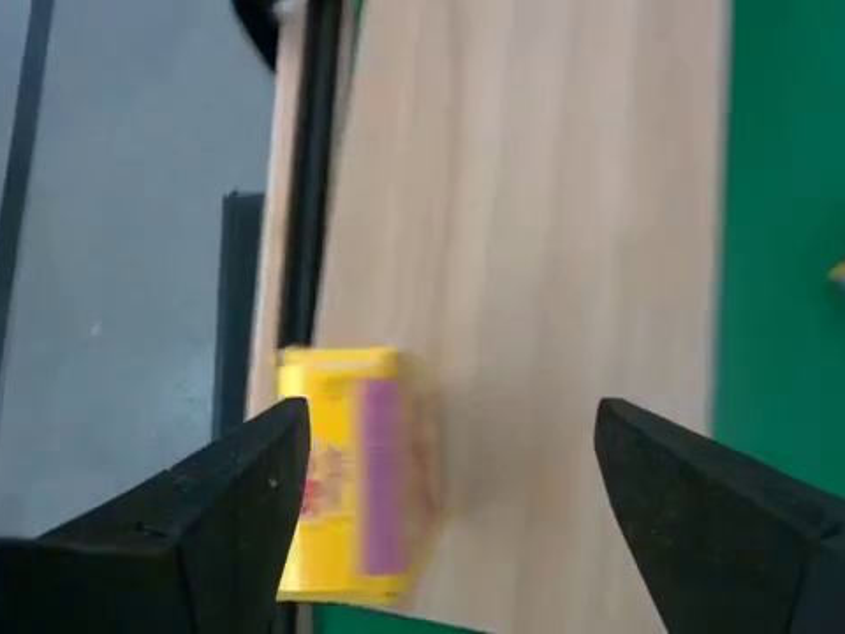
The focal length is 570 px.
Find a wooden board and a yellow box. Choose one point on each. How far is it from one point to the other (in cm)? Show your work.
Wooden board: pixel (521, 256), depth ≈ 29.1 cm
Yellow box: pixel (372, 508), depth ≈ 15.6 cm
Gap in the image plane ≈ 10.9 cm
Depth gap = 29.1 − 15.6 = 13.5 cm
Distance = √(gap in the image plane² + depth gap²) = √(10.9² + 13.5²) = 17.4 cm
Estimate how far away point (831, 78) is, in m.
0.32
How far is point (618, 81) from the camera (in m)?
0.30
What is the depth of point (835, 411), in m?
0.29
